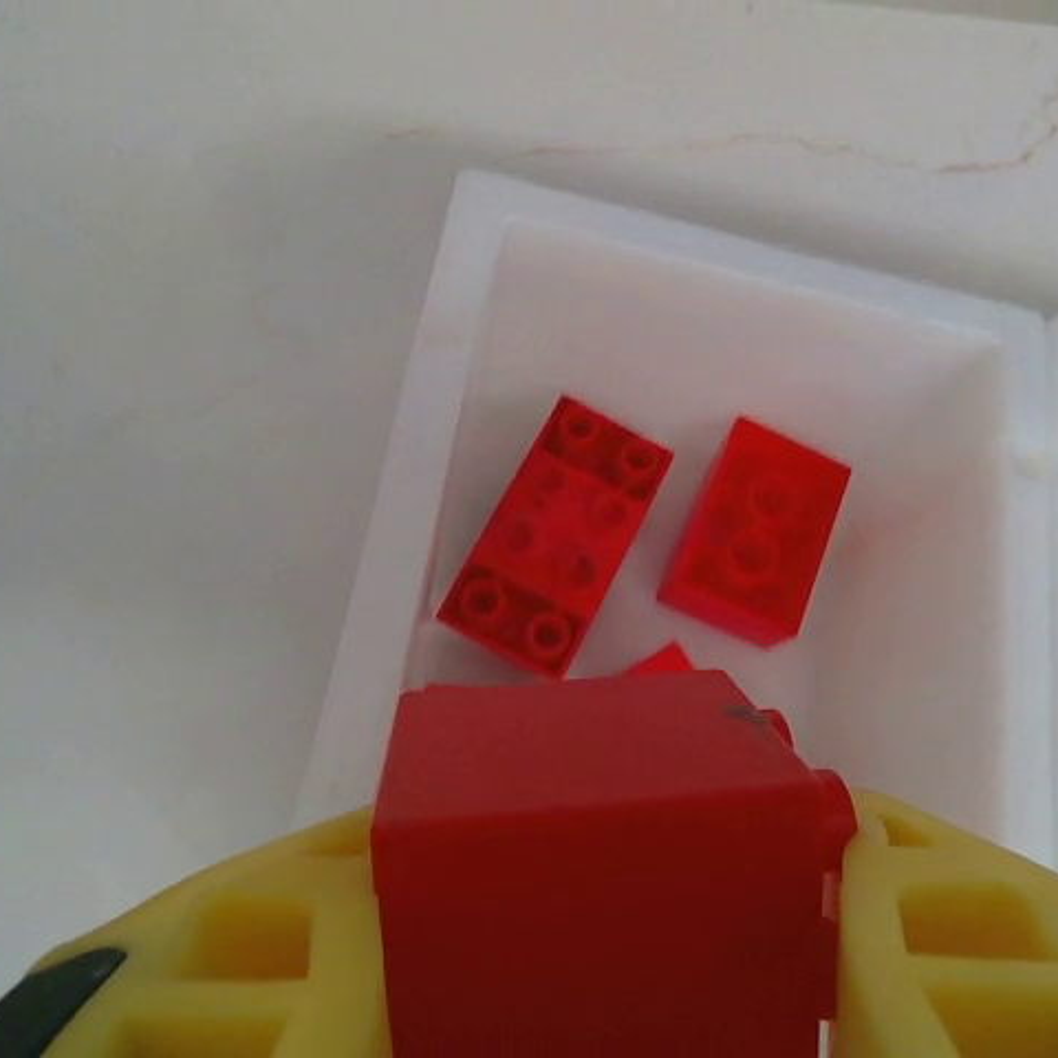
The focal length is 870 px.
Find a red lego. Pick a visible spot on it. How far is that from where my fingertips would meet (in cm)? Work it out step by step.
Where the fingertips would meet: at (619, 850), depth ~ 9.4 cm
Red lego: at (598, 851), depth ~ 7.0 cm
Ahead = object depth - fingertip depth = 7.0 - 9.4 = -2.4 cm
Right of the fingertips ~ -0.2 cm
Down from the fingertips ~ -0.9 cm
Straight-line distance = sqrt(ahead**2 + right**2 + down**2) = sqrt((-2.4)**2 + (-0.2)**2 + (-0.9)**2) = 2.6 cm
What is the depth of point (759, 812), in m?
0.071
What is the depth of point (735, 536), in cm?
20.8
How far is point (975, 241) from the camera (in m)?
0.281
